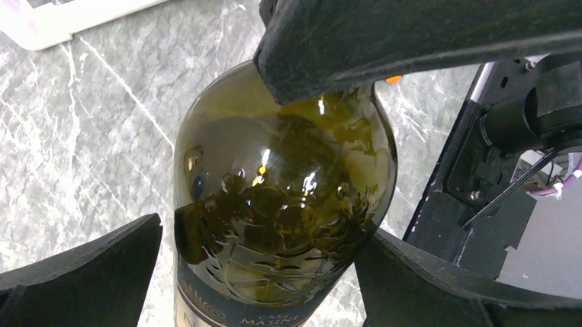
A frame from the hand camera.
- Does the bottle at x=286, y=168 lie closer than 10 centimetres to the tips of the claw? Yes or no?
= yes
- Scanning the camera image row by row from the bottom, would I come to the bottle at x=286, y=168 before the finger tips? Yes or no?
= no
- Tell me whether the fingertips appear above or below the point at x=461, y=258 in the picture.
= above
